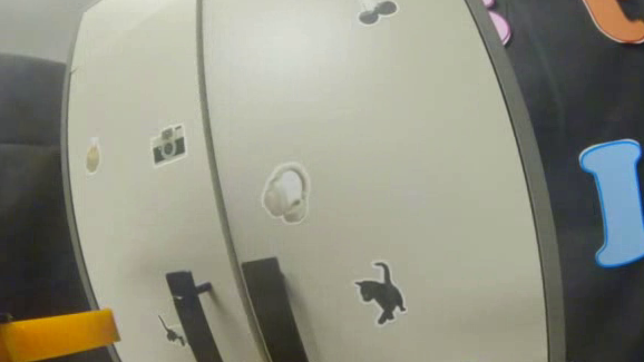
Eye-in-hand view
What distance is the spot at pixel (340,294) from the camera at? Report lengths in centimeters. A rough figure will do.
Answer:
~29 cm
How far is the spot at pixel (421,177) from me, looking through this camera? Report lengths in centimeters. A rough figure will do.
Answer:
~28 cm
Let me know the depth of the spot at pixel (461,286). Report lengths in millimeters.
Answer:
~269 mm
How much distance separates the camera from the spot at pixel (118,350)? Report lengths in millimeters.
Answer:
~352 mm
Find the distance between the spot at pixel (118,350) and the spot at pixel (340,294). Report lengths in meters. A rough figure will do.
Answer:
~0.31 m
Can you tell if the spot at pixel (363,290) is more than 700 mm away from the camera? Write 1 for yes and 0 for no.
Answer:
0
